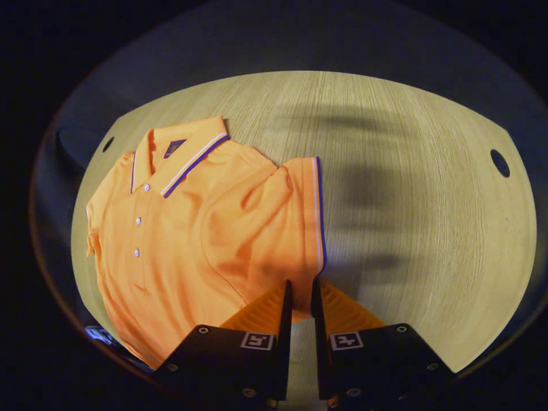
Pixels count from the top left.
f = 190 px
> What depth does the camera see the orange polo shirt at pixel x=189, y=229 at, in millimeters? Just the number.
165
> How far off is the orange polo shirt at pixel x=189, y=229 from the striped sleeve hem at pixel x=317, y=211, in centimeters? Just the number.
12.2
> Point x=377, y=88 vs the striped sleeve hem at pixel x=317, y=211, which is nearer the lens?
striped sleeve hem at pixel x=317, y=211
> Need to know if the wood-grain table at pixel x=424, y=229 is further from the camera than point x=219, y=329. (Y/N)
Y
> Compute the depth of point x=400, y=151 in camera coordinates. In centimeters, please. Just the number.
15.4
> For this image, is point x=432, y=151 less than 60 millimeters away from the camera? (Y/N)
N
